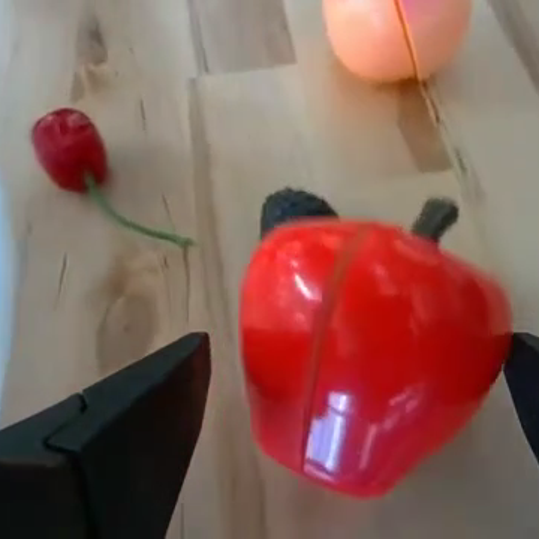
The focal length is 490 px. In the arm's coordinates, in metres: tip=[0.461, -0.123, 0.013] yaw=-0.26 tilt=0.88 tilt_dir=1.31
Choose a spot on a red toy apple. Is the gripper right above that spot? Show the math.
Red toy apple: at (366, 367)
Where the gripper would land: (370, 358)
Offset right in the picture: about -0.003 m
Offset up in the picture: about -0.012 m
Picture right, in the arm's axes = (cos(yaw), sin(yaw)) = (cos(-0.26), sin(-0.26)) = (0.966, -0.257)
Picture up, in the arm's axes = (-sin(yaw), cos(yaw)) = (0.257, 0.966)
Move = offset right * picture right + offset up * picture up = -0.003 * (0.966, -0.257) + (-0.012) * (0.257, 0.966) = (-0.006, -0.011) m
Target = tip + move = (0.461, -0.123) + (-0.006, -0.011) = (0.455, -0.134) m
Length of the move = sqrt((-0.006)^2 + (-0.011)^2) = 0.013 m
Lined up (within 0.02 m)? 0.013 < 0.02, so yes
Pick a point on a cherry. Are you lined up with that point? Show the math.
Cherry: at (68, 145)
Where the gripper would land: (370, 358)
Offset right in the picture: about -0.090 m
Offset up in the picture: about 0.070 m
Picture right, in the arm's axes = (cos(yaw), sin(yaw)) = (cos(-0.26), sin(-0.26)) = (0.966, -0.257)
Picture up, in the arm's axes = (-sin(yaw), cos(yaw)) = (0.257, 0.966)
Move = offset right * picture right + offset up * picture up = -0.090 * (0.966, -0.257) + 0.070 * (0.257, 0.966) = (-0.069, 0.091) m
Target = tip + move = (0.461, -0.123) + (-0.069, 0.091) = (0.392, -0.032) m
Length of the move = sqrt((-0.069)^2 + 0.091^2) = 0.114 m
Lined up (within 0.02 m)? 0.114 >= 0.02, so no
